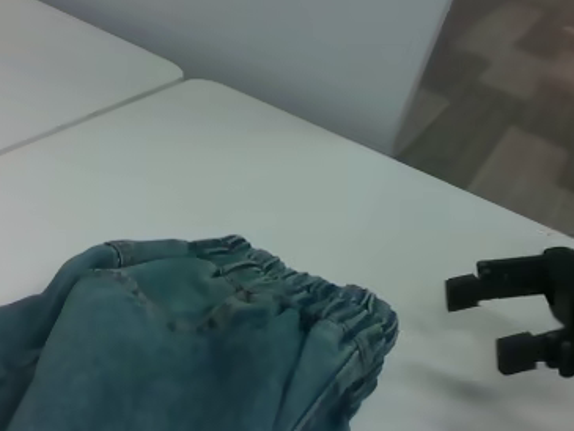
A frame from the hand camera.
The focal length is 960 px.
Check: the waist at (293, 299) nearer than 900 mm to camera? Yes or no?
yes
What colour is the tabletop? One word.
White
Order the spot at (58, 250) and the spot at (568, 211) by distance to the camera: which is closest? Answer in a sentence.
Of the spot at (58, 250) and the spot at (568, 211), nearest the camera position is the spot at (58, 250).
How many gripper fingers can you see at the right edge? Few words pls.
Two fingers
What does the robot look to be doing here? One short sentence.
It seems to be handling a piece of clothing laid on a table.
